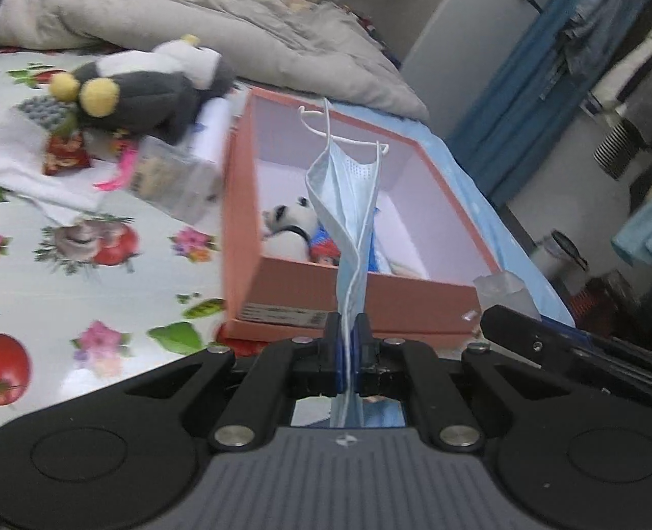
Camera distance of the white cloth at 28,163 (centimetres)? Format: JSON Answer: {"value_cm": 35.7}
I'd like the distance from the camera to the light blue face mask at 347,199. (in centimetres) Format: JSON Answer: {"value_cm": 15.8}
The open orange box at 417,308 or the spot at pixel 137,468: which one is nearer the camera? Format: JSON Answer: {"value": "spot at pixel 137,468"}
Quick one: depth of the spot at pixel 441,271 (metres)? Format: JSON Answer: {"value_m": 0.548}
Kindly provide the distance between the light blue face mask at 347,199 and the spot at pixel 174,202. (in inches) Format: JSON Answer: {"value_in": 13.9}
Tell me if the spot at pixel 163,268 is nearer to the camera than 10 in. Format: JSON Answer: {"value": false}
